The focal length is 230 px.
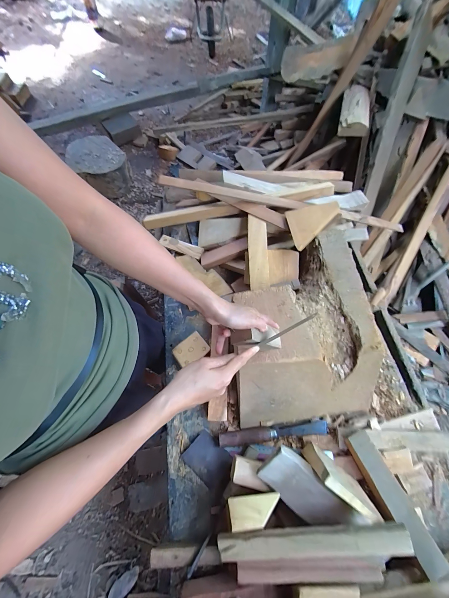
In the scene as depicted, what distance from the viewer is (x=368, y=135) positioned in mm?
1201

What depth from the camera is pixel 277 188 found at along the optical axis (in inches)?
31.20

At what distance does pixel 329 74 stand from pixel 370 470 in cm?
193.3

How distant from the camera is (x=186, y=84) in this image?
2154mm

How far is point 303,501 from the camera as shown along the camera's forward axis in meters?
0.45

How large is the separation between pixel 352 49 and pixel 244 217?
133.4 centimetres

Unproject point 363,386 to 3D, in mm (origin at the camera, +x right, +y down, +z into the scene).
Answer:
(326, 205, 546)

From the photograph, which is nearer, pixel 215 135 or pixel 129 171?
pixel 129 171

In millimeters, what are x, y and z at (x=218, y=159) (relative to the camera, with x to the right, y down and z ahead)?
(-42, -1016, 1697)

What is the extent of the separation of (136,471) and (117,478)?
94 mm

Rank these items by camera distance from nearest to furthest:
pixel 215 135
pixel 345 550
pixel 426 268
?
pixel 345 550, pixel 426 268, pixel 215 135

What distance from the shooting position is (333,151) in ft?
4.60

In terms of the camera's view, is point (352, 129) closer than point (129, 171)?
Yes

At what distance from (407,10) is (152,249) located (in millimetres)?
2083

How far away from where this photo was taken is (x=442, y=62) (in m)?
1.10

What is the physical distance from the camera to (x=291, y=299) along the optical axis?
552 mm

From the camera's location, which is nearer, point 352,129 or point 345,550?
point 345,550

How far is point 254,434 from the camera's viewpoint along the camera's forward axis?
554 mm

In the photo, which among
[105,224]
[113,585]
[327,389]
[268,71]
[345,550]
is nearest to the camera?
[105,224]

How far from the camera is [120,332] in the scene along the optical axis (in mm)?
364

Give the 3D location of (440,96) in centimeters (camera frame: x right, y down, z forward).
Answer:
(103.4, -97.1, 111.6)

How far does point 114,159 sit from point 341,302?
5.529 ft

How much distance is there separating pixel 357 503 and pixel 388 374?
0.35 metres
